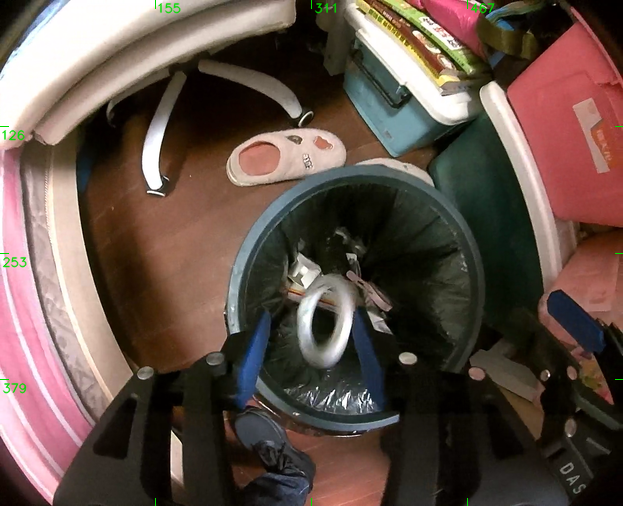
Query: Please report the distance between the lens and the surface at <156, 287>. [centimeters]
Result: 47.8 cm
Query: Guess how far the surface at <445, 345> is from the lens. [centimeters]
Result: 24.0 cm
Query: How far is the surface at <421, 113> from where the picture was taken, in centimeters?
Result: 33.8 cm
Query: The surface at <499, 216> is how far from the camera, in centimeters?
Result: 33.6 cm
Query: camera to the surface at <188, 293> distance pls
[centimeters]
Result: 48.5 cm
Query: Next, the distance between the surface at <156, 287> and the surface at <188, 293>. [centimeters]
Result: 8.8 cm
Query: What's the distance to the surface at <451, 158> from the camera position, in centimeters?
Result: 40.9 cm
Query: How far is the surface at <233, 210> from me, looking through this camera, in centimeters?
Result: 49.8 cm
